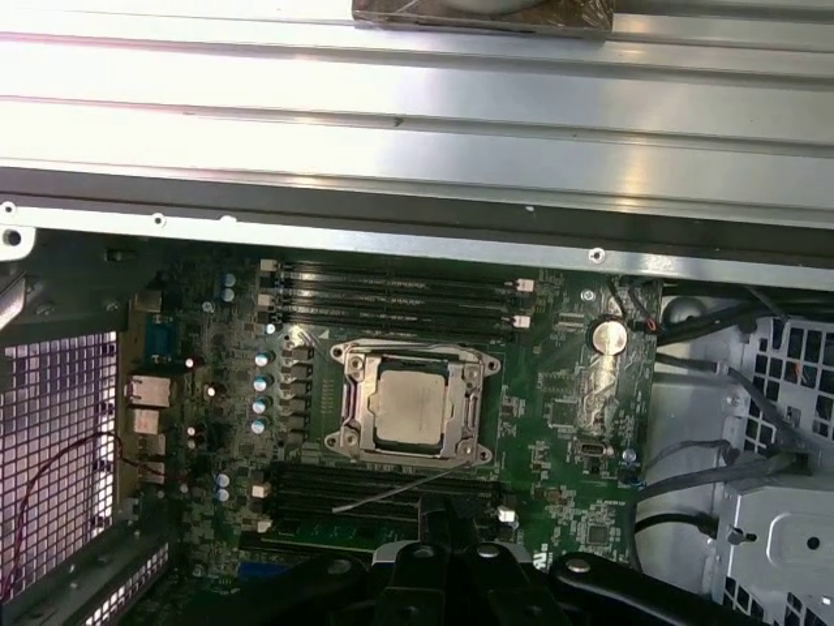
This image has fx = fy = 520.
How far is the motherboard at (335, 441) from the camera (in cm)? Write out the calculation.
Physical span ≈ 30.4 cm
Opposite edges: (135, 433), (641, 455)
Apparent span = sqrt((641 - 135)^2 + (455 - 433)^2) = 506 px
Distance from the camera = focal length * physical span / apparent span = 520 * 30.4 / 506 = 31.2 cm
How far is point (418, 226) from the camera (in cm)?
16.2
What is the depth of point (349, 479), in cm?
32.3
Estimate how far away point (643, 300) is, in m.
0.31
